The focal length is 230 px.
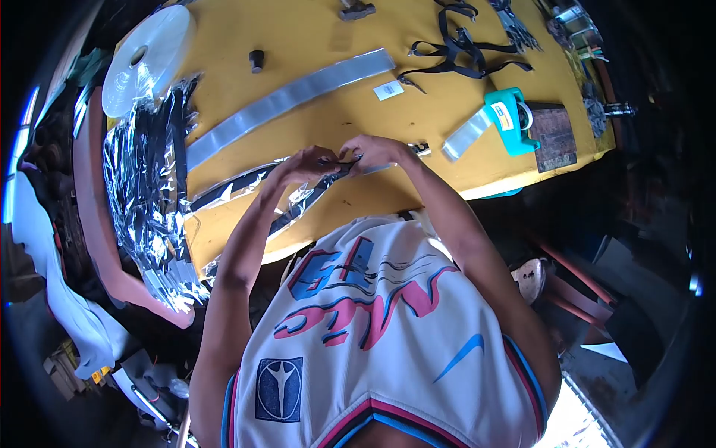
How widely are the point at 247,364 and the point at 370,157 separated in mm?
415

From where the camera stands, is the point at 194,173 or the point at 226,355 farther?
the point at 194,173

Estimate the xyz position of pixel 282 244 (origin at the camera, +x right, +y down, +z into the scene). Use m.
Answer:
(-0.188, 0.020, 0.579)

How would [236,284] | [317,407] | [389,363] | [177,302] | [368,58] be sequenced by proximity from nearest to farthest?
[317,407] < [389,363] < [236,284] < [368,58] < [177,302]

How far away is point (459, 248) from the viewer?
0.36 metres

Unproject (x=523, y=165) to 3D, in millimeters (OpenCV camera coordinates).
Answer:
(548, -231, 566)

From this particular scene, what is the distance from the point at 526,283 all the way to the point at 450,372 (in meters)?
1.28

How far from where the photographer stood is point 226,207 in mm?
532

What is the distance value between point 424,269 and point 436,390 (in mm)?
175

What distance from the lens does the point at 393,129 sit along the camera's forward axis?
529 mm

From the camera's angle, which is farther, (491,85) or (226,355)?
(491,85)

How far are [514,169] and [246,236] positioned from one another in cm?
75.5

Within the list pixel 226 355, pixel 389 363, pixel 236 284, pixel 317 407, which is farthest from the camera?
pixel 236 284

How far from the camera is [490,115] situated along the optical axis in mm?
518

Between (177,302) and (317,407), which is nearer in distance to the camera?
(317,407)

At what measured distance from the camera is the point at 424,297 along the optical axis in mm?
235

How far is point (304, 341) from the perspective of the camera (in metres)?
0.21

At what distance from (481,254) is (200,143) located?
693mm

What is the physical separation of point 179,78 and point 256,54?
0.912 feet

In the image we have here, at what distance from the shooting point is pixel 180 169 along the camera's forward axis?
47.5 cm

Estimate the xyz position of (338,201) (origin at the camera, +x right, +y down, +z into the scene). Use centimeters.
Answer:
(-4.0, -8.9, 56.7)

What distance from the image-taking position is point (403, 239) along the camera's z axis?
1.292ft

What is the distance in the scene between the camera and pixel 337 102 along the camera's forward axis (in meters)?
0.50
